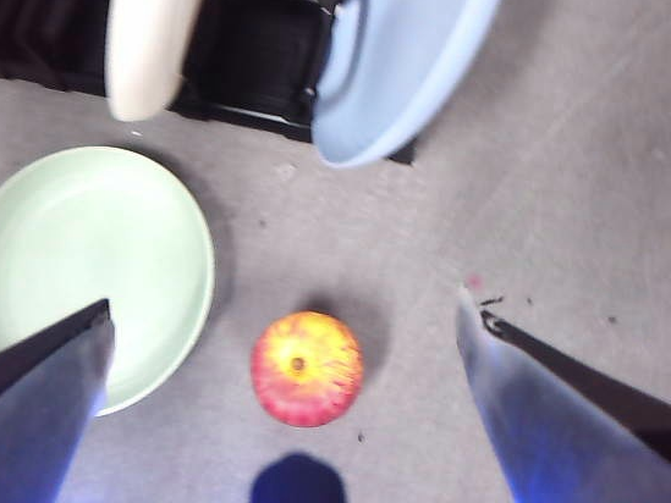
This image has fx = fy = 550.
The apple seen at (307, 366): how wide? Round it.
7 cm
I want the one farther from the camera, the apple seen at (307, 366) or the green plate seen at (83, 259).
The farther one is the green plate.
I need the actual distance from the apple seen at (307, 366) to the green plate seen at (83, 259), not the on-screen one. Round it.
Roughly 21 cm in a straight line.
